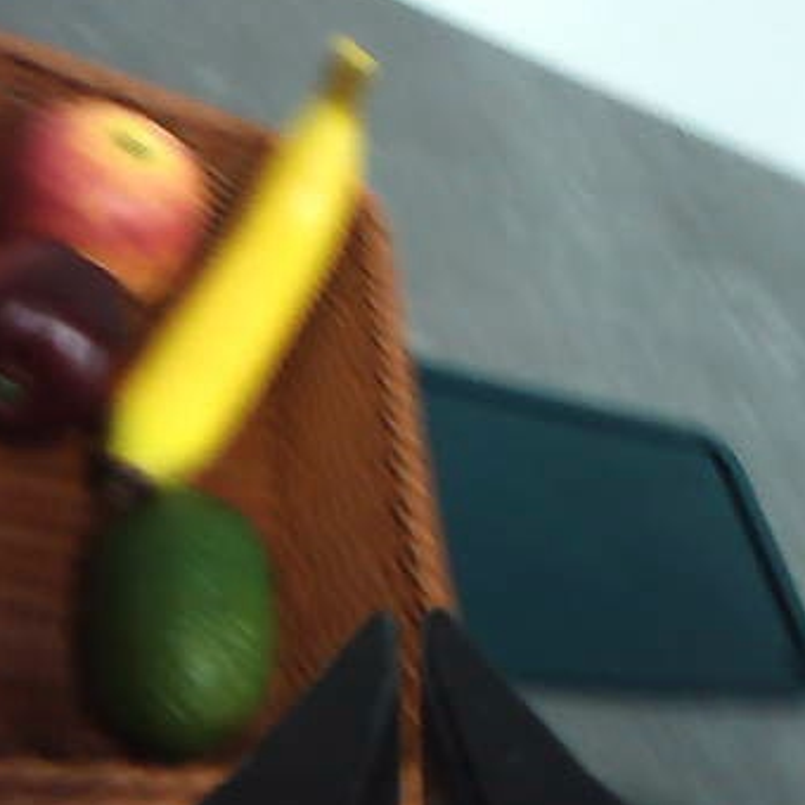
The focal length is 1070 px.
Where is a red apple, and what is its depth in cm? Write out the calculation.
Position in the image: (102, 190)
Opposite edges: (24, 142), (199, 236)
Apparent span = √((199 − 24)² + (236 − 142)²) = 199 px
Actual span ≈ 6.6 cm
Distance = focal length × actual span / apparent span = 1070 × 6.6 / 199 = 35.5 cm
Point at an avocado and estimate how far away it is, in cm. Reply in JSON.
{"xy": [181, 619], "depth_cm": 29.9}
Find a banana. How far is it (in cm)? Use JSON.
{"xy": [240, 278], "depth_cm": 39.5}
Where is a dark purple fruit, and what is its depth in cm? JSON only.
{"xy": [22, 342], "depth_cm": 32.5}
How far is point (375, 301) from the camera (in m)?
0.419
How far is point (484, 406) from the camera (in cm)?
51.3
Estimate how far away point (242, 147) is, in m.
0.439
